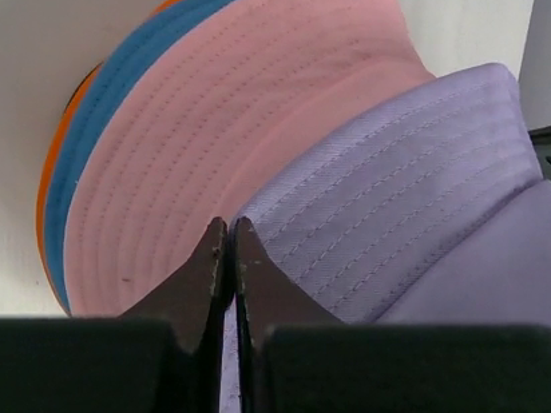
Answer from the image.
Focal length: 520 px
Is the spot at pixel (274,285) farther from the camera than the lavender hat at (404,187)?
No
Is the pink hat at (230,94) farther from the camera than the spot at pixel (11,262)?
No
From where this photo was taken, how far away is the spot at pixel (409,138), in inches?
Approx. 6.9 in
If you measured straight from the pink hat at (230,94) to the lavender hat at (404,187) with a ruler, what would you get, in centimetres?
Approx. 7.2 cm
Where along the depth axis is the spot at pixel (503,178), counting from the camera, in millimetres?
Approx. 186 mm
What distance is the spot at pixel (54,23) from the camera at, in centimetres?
Approx. 28.0 cm
